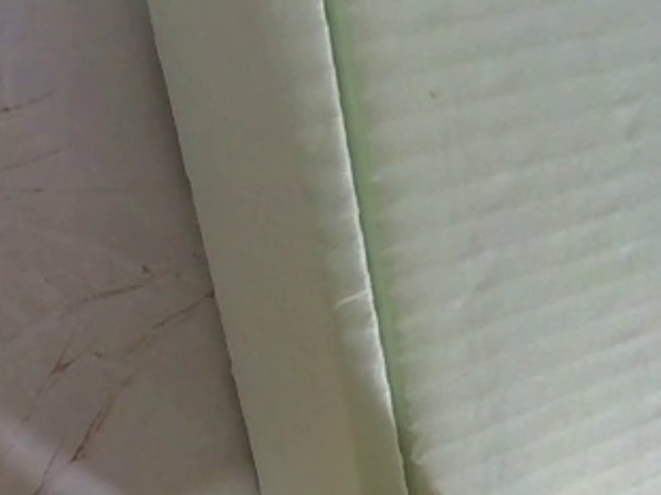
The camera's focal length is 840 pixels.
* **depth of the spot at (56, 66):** 0.103 m
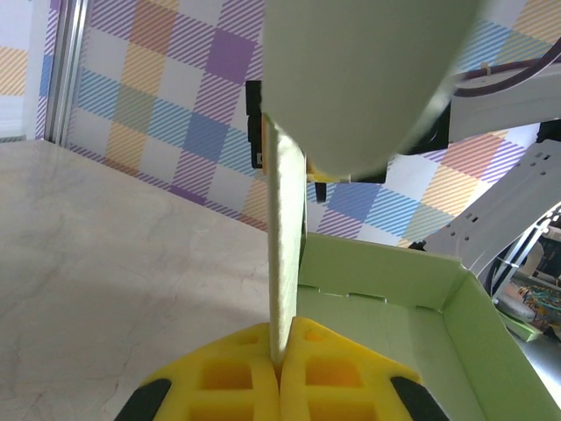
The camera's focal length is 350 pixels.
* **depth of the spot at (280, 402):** 0.057 m
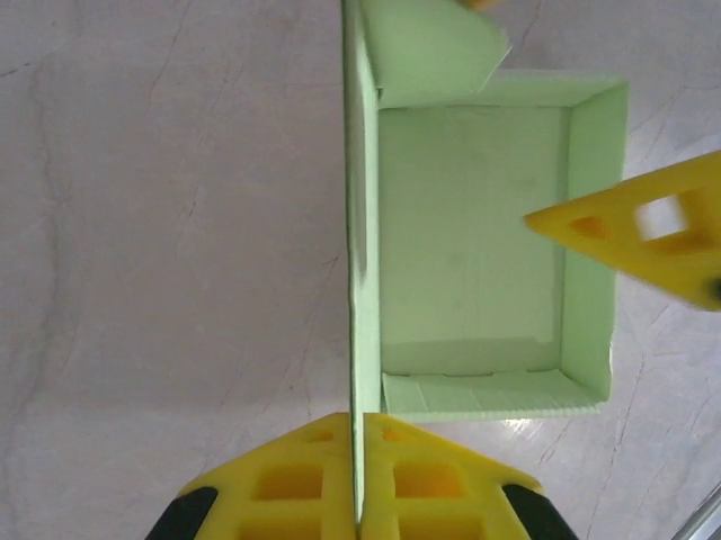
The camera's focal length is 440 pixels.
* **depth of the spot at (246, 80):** 0.224 m
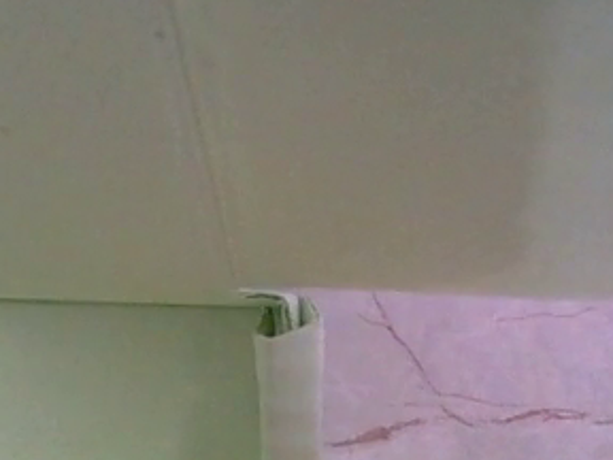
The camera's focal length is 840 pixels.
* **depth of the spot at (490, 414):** 0.118 m
